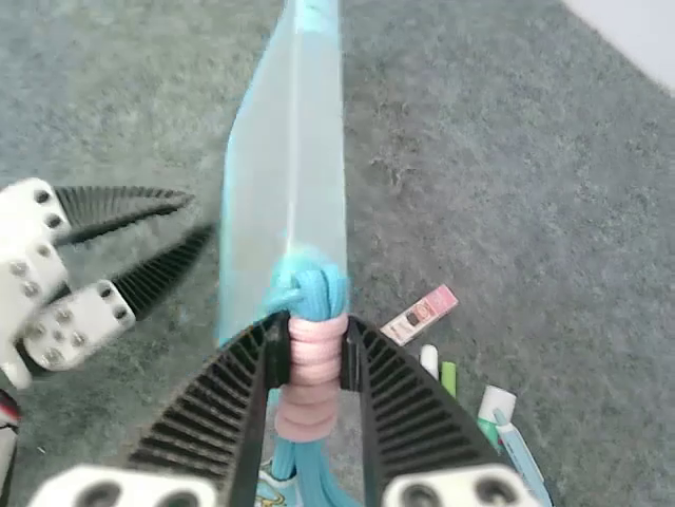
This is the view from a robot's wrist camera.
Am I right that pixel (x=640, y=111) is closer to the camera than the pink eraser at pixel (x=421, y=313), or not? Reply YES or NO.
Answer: NO
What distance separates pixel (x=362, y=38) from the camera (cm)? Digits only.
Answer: 37.6
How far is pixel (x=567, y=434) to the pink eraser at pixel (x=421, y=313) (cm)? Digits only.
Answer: 13.5
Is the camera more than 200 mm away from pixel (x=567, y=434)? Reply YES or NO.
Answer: YES
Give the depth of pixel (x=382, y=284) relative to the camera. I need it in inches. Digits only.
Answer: 13.1
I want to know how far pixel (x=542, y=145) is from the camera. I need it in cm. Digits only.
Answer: 38.4
